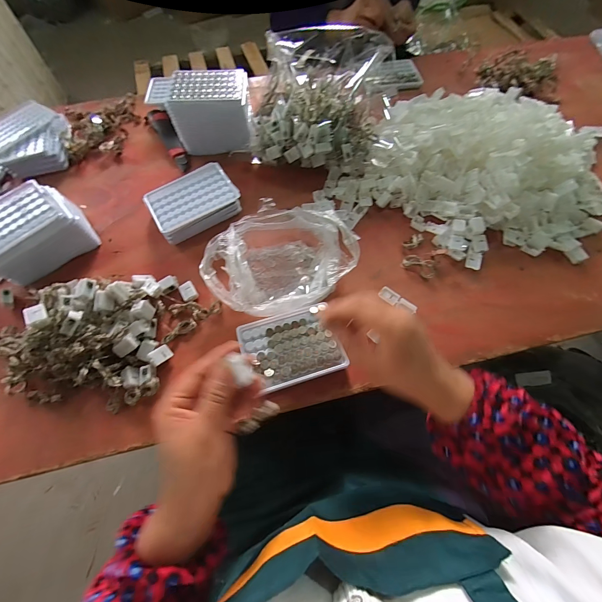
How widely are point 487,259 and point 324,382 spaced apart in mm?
329

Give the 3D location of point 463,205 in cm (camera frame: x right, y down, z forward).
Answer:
(27.1, -16.0, 49.1)

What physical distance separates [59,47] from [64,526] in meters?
2.250

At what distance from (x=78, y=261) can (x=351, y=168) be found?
48.6 centimetres

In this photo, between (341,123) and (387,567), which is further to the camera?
(341,123)

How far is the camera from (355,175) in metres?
0.539

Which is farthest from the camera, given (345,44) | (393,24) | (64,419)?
(393,24)

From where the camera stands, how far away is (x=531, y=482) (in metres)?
0.252

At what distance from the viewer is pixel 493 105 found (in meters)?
0.559

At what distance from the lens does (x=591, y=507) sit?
0.244m

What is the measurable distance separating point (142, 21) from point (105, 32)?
230mm

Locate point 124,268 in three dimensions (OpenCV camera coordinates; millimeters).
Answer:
(-279, -51, 466)

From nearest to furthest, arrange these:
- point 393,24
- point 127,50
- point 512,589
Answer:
point 512,589
point 393,24
point 127,50

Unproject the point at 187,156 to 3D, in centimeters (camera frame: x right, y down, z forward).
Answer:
(-21.9, -27.7, 56.8)

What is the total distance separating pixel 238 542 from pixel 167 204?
0.484m

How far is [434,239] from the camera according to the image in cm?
48.0

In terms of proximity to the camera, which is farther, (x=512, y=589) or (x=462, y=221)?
(x=462, y=221)

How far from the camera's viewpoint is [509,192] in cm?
45.7

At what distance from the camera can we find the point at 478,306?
0.437 meters

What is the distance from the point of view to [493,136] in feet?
1.547

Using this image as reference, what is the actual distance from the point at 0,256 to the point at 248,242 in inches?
13.09

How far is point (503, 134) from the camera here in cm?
47.5

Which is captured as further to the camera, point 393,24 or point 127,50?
point 127,50
